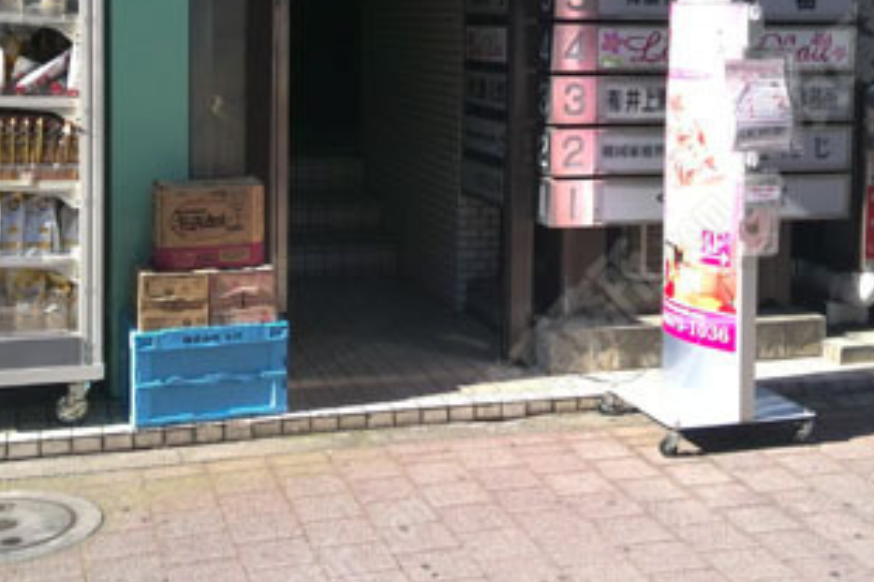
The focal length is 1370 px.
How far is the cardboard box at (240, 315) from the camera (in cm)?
479.3
